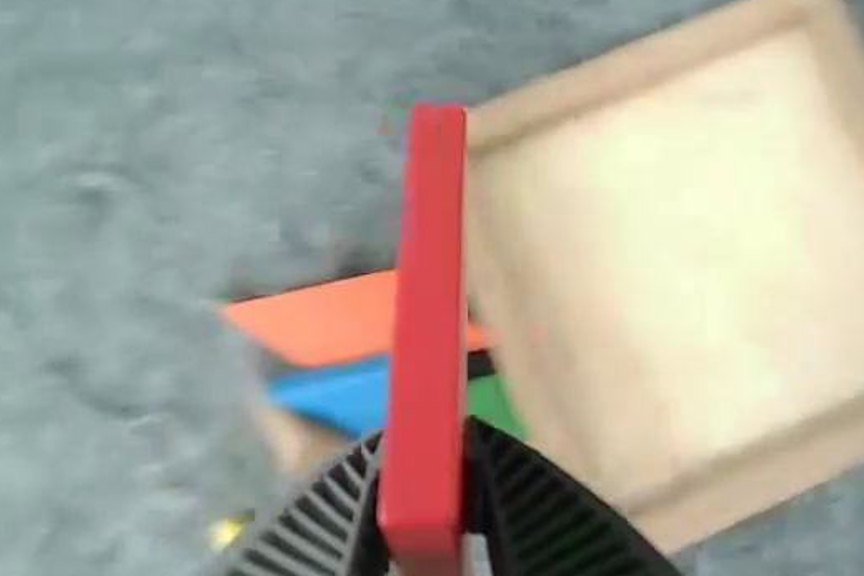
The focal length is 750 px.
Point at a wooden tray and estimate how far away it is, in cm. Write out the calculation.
Position in the image: (724, 273)
Edges: (615, 51), (815, 483)
Apparent size = √((815 - 615)² + (483 - 51)²) = 476 px
Physical size ≈ 12.7 cm
Distance = focal length · physical size / apparent size = 750 · 12.7 / 476 = 20.0 cm
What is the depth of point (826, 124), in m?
0.21
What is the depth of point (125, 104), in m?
0.21
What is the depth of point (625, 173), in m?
0.20
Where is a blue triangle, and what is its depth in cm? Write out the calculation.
Position in the image: (345, 397)
Edges: (326, 368), (337, 429)
Apparent size = √((337 - 326)² + (429 - 368)²) = 62 px
Physical size ≈ 1.6 cm
Distance = focal length · physical size / apparent size = 750 · 1.6 / 62 = 19.4 cm
